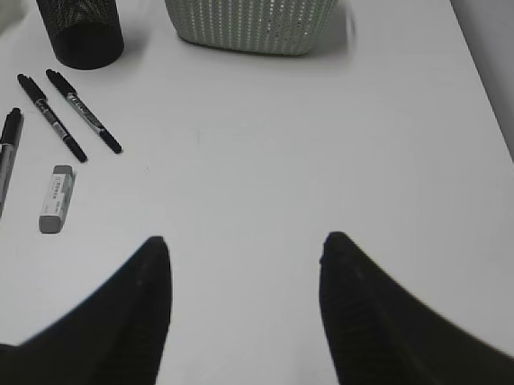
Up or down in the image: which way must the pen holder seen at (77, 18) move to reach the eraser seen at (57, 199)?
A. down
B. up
A
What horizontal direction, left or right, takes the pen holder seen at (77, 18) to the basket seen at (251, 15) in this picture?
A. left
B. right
B
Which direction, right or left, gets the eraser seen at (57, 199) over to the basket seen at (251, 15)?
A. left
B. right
B
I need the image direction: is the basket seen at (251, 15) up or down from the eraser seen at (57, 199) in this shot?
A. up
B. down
A
